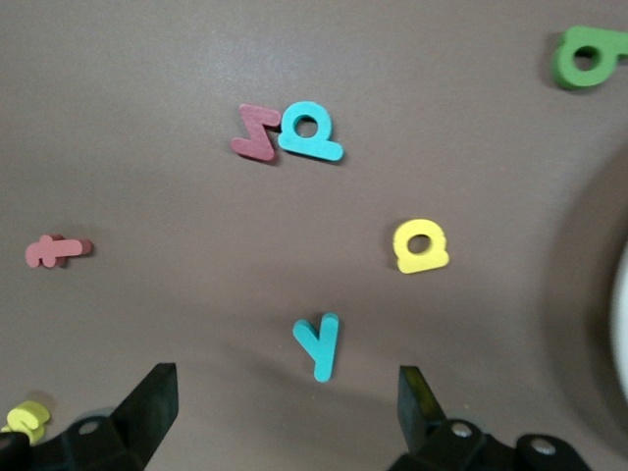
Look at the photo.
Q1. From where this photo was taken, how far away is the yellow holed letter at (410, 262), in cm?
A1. 18 cm

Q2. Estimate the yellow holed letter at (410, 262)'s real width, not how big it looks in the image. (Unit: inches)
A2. 1 in

